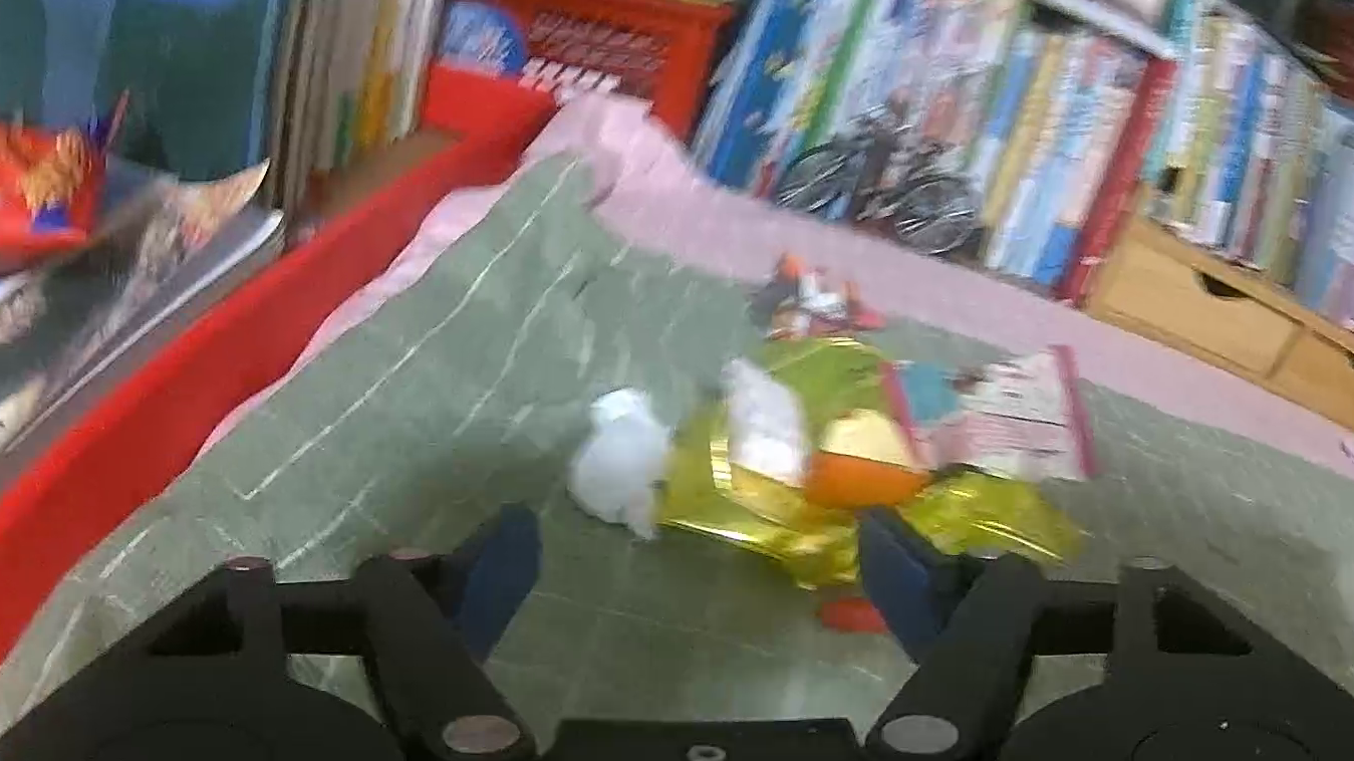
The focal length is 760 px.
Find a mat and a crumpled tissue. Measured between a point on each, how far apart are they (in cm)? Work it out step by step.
Mat: pixel (410, 406), depth: about 22.6 cm
Crumpled tissue: pixel (622, 459), depth: about 23.1 cm
Difference in the image plane: about 7.0 cm
Depth difference = 23.1 - 22.6 = 0.5 cm
Distance = sqrt(difference in the image plane^2 + depth difference^2) = sqrt(7.0^2 + 0.5^2) = 7.0 cm
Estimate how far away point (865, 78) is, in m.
0.548
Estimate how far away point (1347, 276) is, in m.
0.545
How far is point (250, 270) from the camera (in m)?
0.232
